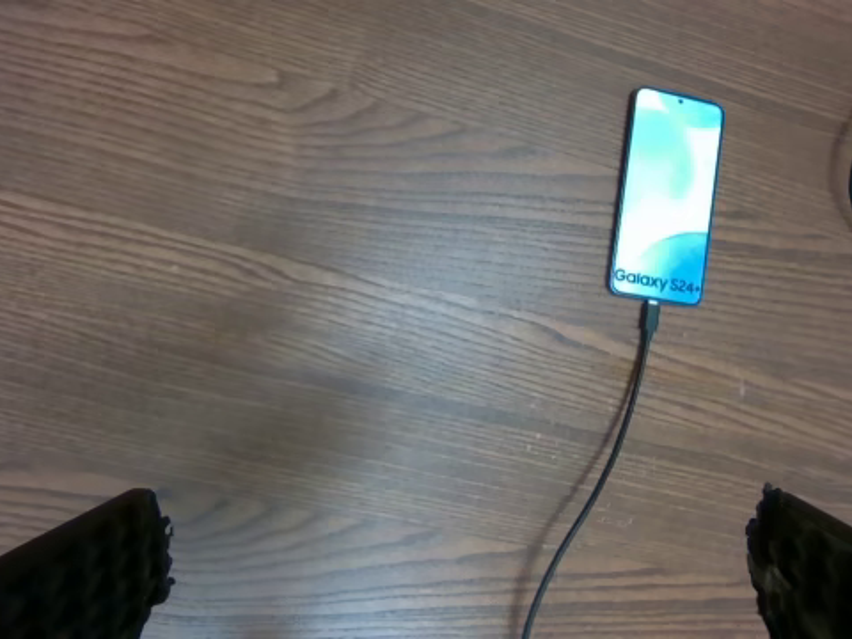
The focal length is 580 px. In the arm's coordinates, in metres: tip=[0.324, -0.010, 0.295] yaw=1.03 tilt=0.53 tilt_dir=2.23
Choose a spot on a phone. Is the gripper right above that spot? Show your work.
Phone: pixel (661, 247)
Spot straight below the gripper: (348, 386)
Error right in the image ≈ 0.227 m
Error up in the image ≈ 0.101 m
Image right, in the arm's axes = (cos(yaw), sin(yaw)) = (cos(1.03), sin(1.03)) = (0.515, 0.857)
Image up, in the arm's axes = (-sin(yaw), cos(yaw)) = (-0.857, 0.515)
Move = error right × image right + error up × image up = 0.227 × (0.515, 0.857) + 0.101 × (-0.857, 0.515) = (0.030, 0.247) m
Goal = tip + move = (0.324, -0.010) + (0.030, 0.247) = (0.354, 0.237) m
Distance to move = √(0.030² + 0.247²) = 0.249 m
Lined up (within 0.02 m)? 0.249 ≥ 0.02, so no
